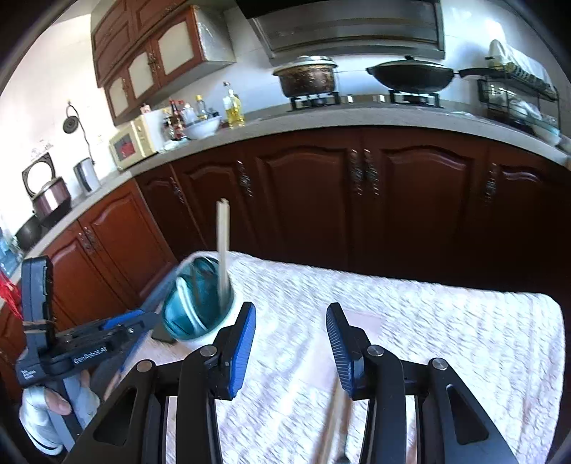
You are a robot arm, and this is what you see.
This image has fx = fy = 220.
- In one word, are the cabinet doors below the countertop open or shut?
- Shut
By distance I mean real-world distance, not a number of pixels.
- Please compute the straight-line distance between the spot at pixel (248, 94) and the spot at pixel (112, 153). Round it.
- Somewhere around 1.12 m.
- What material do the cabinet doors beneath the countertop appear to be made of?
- Dark brown wood
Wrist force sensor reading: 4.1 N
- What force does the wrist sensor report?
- 4.1 N
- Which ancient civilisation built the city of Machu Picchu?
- Machu Picchu was built by the Inca civilisation in the fifteenth century.
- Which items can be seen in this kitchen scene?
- The scene shows wooden cabinets, a stove with a covered pot and a black pan, a dish rack, bottles, a teal container, and a table with a patterned white cover.
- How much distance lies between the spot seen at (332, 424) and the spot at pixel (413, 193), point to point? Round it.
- Just about 0.62 m.
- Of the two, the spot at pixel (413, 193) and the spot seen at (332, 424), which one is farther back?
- Probably the spot at pixel (413, 193).
